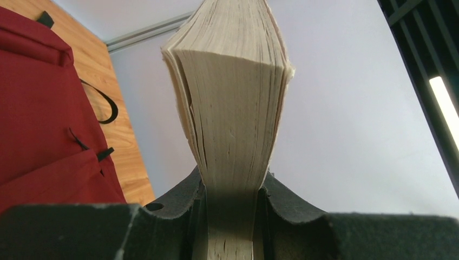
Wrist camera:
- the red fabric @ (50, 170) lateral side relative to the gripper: Left.
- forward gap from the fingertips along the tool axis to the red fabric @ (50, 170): 5.5 centimeters.
